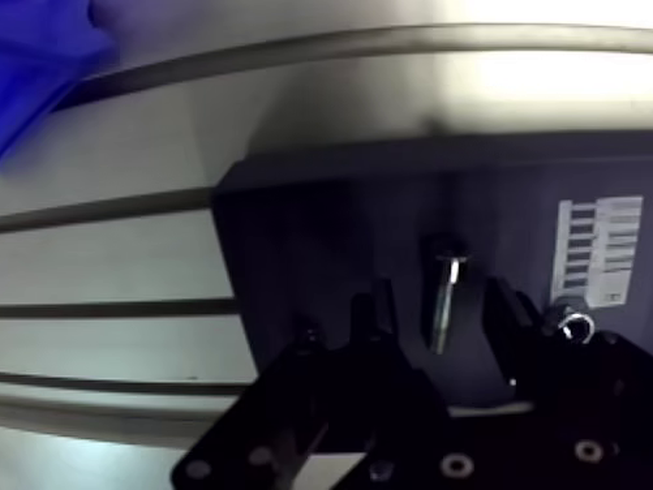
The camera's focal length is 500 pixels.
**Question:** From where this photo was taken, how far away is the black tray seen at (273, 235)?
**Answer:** 18.4 centimetres

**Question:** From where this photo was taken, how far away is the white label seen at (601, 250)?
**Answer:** 17.3 centimetres

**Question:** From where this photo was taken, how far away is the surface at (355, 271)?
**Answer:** 18.9 centimetres

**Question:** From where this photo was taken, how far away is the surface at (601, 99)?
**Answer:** 15.3 centimetres

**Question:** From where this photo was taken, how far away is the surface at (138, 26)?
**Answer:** 15.7 centimetres

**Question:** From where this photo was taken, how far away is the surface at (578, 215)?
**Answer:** 16.8 centimetres

